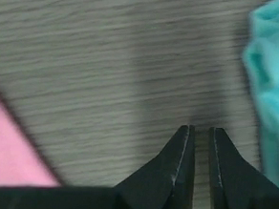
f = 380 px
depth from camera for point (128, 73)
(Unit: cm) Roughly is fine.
Its depth is about 15 cm.
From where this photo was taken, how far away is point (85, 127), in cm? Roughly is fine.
About 16 cm.
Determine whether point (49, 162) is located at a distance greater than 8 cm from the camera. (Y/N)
Y.
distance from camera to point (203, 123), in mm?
Point (203, 123) sits about 152 mm away.
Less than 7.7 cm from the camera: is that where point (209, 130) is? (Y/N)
N.
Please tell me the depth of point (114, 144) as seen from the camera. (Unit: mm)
Close to 159 mm.
